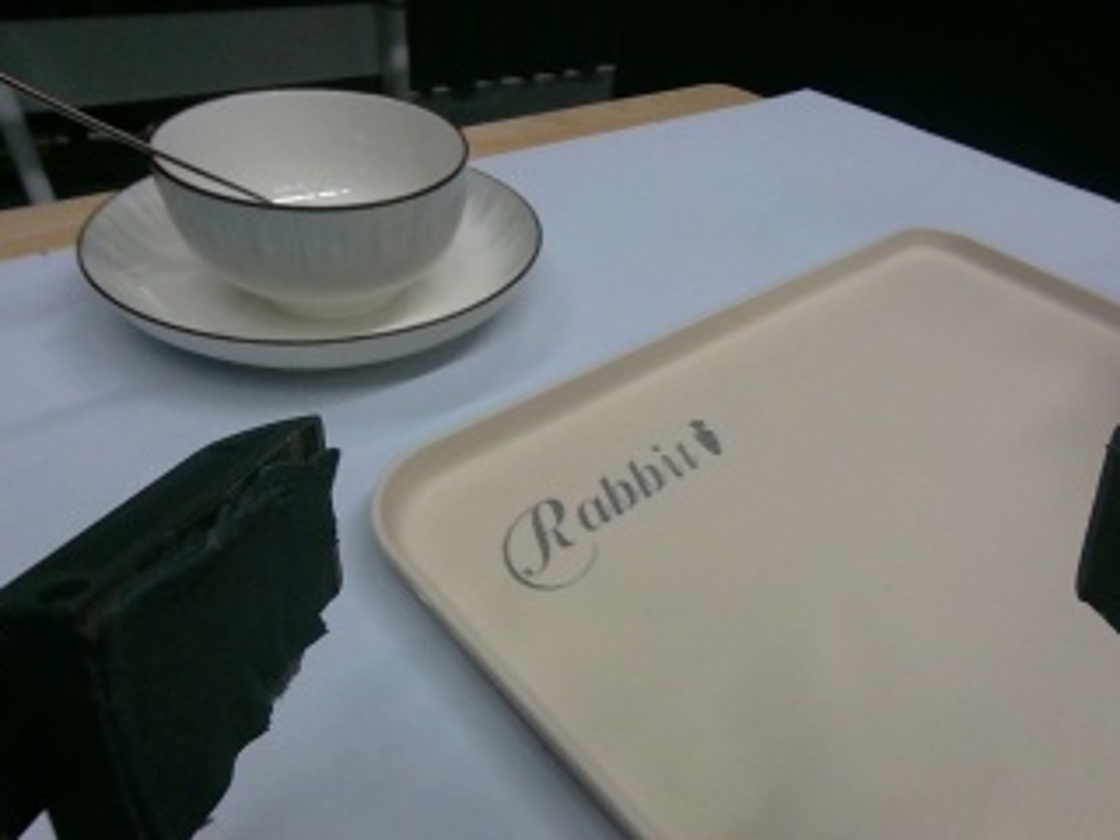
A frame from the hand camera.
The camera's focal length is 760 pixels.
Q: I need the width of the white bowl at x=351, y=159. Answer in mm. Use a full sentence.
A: The white bowl at x=351, y=159 measures 101 mm across.
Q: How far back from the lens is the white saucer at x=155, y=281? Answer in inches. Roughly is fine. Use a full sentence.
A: Along the camera's viewing axis, the white saucer at x=155, y=281 is 12 in out.
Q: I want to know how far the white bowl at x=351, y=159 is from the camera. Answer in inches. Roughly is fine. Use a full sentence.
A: Seen from the camera, the white bowl at x=351, y=159 lies at a depth of 13 in.
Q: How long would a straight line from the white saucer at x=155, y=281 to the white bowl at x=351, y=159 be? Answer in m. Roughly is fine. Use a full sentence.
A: As the crow flies, the white saucer at x=155, y=281 to the white bowl at x=351, y=159 is 0.10 m.
